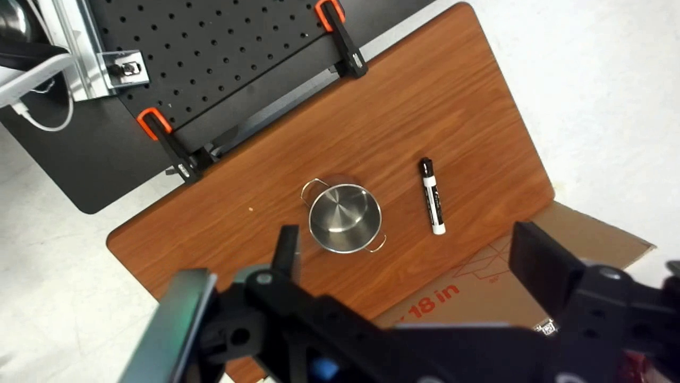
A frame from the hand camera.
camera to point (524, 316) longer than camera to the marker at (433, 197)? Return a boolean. false
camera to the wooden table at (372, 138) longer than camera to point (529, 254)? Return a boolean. true
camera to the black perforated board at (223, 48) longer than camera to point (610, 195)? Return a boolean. false
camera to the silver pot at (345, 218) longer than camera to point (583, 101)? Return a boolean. false
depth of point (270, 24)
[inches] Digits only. 20.0
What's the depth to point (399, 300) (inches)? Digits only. 24.7
